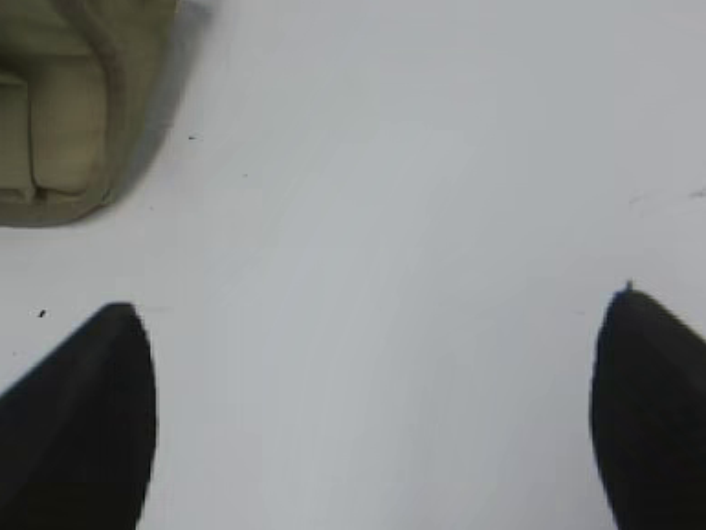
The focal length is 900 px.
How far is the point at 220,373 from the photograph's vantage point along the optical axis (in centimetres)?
35.8

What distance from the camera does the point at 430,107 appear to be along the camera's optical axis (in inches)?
16.45

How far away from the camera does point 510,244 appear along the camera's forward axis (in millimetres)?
377

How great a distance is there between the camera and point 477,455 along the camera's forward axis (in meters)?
0.333

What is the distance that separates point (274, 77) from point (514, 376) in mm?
189

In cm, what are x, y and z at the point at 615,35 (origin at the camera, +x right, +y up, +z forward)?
(12.9, 11.2, 43.1)

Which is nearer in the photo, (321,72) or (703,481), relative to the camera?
(703,481)

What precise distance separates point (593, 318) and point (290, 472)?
0.429 ft

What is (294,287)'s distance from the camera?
1.231ft

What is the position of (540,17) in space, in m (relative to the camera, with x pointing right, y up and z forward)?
(0.094, 0.124, 0.442)

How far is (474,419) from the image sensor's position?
34.0cm

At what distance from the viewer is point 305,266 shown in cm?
37.9

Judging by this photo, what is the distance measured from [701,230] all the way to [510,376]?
0.347 ft

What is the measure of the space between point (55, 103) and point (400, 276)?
159 millimetres

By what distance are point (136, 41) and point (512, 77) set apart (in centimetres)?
17.7

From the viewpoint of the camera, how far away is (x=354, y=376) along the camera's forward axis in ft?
1.157

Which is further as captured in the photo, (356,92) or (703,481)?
(356,92)

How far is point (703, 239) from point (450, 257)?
105 mm

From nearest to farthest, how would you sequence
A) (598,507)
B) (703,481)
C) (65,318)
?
(703,481) < (598,507) < (65,318)

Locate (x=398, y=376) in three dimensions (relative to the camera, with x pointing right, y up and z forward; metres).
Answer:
(0.018, -0.043, 0.351)

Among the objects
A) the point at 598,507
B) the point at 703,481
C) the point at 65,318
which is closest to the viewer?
the point at 703,481

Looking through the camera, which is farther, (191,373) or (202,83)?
(202,83)

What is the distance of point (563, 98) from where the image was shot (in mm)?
414
